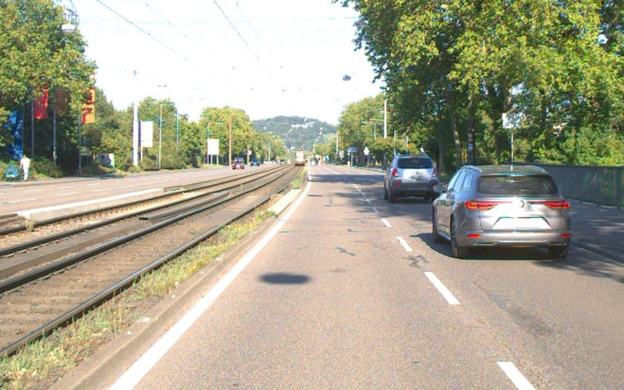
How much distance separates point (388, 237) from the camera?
18.8m

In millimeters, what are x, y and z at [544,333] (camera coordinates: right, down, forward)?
(2086, 1190, 8398)

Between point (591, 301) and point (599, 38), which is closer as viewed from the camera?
point (591, 301)

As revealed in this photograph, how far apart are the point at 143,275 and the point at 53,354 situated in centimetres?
498

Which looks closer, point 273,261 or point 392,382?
point 392,382

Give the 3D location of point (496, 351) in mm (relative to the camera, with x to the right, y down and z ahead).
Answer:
(1498, 1219, 7646)

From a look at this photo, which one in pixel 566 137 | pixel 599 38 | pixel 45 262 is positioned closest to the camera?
pixel 45 262

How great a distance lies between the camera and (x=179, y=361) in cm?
728

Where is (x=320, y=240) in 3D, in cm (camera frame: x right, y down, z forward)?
(16, 82, 1790)

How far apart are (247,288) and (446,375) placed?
4688mm

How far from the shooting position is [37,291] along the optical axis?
12.6 m

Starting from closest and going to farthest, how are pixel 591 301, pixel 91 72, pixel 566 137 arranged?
pixel 591 301
pixel 566 137
pixel 91 72

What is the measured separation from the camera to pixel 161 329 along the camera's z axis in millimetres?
8386

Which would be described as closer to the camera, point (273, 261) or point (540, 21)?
point (273, 261)

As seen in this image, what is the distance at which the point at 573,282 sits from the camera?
1201 centimetres

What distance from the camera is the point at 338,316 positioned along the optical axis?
922cm

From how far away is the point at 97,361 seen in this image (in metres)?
6.54

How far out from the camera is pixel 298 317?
919cm

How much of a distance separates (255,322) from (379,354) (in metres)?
1.85

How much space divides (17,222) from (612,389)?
19.8 m

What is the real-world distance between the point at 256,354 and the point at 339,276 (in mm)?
5012

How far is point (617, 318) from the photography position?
9.15 m

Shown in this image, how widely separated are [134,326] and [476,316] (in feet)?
11.0
